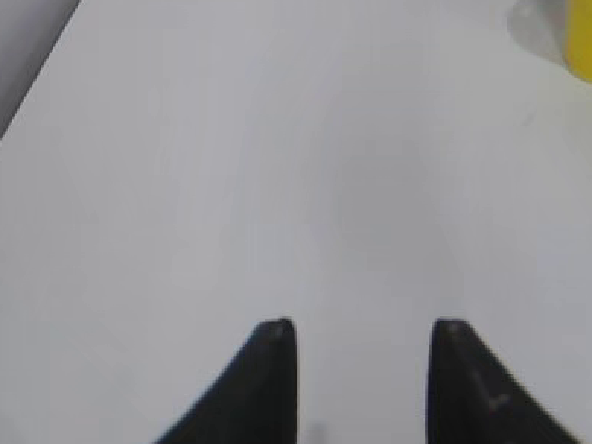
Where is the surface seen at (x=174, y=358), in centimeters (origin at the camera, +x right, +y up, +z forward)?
(-5.3, -5.9, 33.6)

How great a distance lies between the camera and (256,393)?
0.095m

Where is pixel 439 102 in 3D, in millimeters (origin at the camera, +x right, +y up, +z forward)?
(81, 68, 417)

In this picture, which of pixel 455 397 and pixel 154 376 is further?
pixel 154 376

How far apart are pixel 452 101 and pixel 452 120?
16mm

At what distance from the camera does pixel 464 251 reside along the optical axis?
0.350 metres

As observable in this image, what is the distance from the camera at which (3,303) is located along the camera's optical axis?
0.368 metres

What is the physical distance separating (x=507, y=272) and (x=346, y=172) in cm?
10.1

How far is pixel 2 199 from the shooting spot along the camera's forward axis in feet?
1.357

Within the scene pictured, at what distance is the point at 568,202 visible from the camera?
0.360m

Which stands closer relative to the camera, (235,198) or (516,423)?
(516,423)

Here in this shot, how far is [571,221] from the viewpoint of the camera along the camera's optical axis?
35.3 centimetres

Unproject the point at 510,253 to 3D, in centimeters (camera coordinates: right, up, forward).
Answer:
(10.0, -1.5, 34.6)

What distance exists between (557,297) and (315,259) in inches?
4.40

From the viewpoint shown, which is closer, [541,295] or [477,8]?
[541,295]

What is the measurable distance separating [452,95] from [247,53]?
134 mm

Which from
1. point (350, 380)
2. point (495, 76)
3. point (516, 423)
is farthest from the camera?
point (495, 76)

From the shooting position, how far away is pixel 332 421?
307mm

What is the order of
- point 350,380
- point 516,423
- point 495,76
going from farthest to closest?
point 495,76, point 350,380, point 516,423

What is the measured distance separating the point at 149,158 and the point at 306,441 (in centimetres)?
18.8

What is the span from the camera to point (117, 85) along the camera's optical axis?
0.464 metres

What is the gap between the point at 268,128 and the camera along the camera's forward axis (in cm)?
42.2

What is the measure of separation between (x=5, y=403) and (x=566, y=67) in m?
0.336
